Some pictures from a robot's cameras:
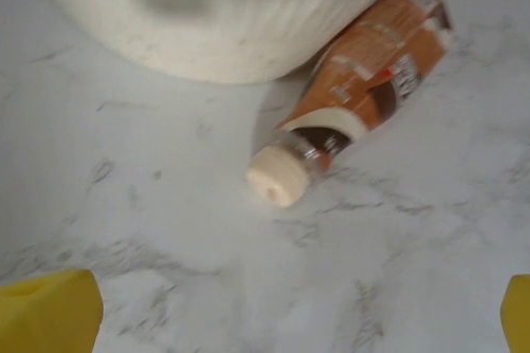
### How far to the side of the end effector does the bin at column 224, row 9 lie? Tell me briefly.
3.6 cm left, approximately.

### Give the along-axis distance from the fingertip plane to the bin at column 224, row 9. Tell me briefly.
The bin at column 224, row 9: 12.8 cm.

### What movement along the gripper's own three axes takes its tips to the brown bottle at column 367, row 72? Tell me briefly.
Head 3.5 cm right, 0.5 cm up and 15.6 cm forward.

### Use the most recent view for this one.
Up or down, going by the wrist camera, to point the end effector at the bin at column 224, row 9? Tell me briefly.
Move up in the image.

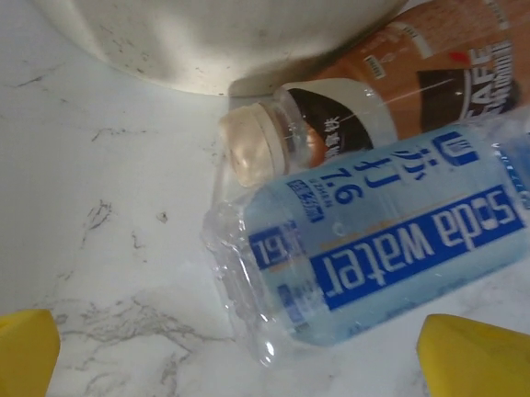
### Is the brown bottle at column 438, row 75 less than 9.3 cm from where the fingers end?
no

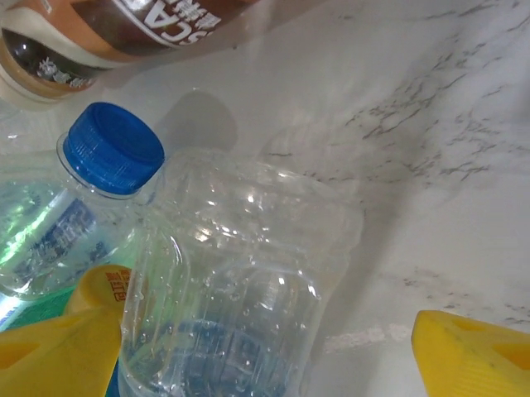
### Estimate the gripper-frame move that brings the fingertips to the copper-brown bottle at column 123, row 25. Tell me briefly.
The copper-brown bottle at column 123, row 25 is 4.6 cm left, 8.0 cm up and 4.6 cm forward.

